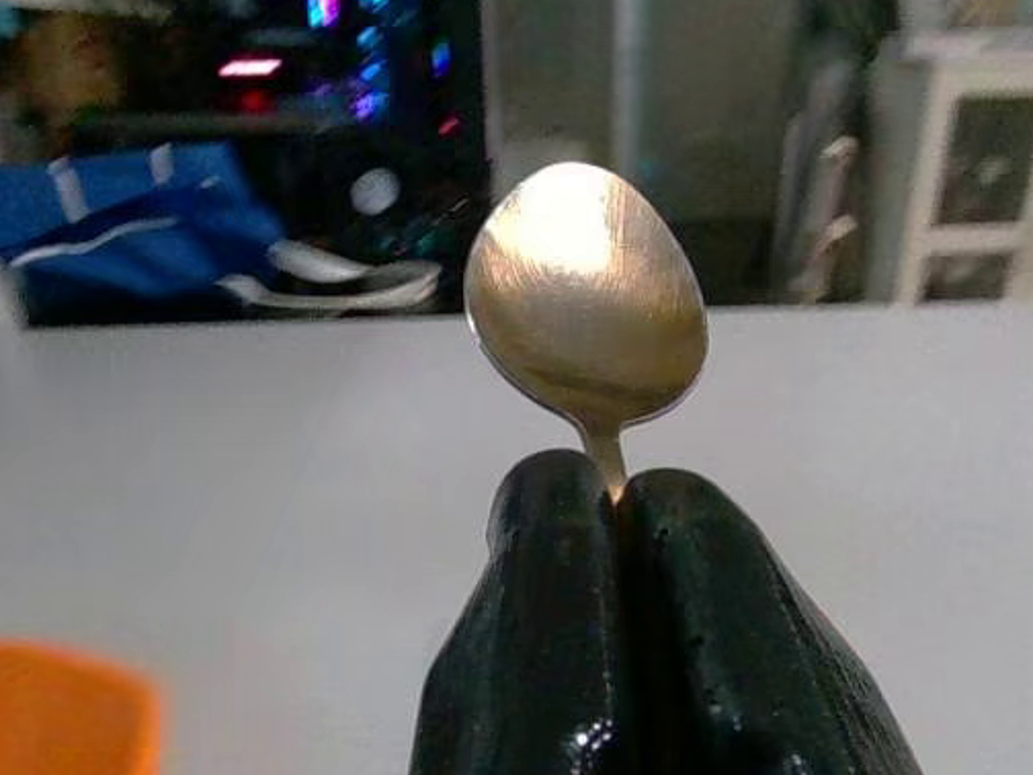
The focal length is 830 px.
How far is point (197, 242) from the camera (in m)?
0.763
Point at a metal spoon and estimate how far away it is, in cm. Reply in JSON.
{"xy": [589, 324], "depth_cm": 12.5}
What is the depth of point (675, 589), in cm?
7.1
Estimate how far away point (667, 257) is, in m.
0.129
